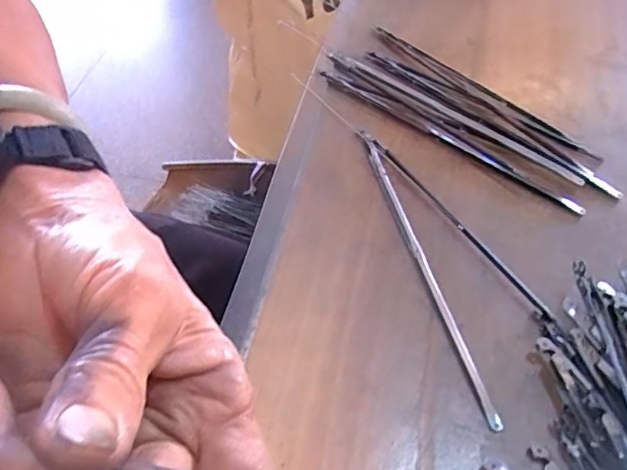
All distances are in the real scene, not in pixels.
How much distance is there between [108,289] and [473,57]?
32.0 centimetres

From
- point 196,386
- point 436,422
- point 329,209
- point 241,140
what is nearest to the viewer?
point 196,386

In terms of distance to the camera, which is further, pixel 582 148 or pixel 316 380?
pixel 582 148

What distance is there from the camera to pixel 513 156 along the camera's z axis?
328mm

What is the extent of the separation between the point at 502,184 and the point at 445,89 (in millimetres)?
83

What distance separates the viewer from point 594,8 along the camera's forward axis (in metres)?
0.425

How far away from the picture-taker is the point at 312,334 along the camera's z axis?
0.845 ft

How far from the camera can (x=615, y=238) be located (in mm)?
293

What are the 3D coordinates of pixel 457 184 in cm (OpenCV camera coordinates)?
(8.3, -2.9, 32.0)

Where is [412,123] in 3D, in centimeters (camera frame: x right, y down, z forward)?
(6.3, -7.0, 35.0)

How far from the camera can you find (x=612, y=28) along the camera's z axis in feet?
1.352

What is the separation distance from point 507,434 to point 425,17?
30.3 centimetres

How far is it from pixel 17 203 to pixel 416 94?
9.82 inches

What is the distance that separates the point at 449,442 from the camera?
0.755 ft

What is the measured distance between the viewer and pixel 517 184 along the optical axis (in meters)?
0.318

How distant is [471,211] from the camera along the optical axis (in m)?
0.310

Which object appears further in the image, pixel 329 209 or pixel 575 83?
pixel 575 83

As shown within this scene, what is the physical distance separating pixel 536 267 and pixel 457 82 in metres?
0.147

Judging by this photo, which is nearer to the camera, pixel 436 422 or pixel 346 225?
pixel 436 422

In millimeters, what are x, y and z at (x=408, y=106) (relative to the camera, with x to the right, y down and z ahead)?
(61, -84, 358)

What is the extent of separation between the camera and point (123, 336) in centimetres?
14.9

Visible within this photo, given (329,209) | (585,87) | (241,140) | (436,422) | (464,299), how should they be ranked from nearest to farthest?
(436,422), (464,299), (329,209), (585,87), (241,140)

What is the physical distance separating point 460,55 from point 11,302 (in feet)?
1.067
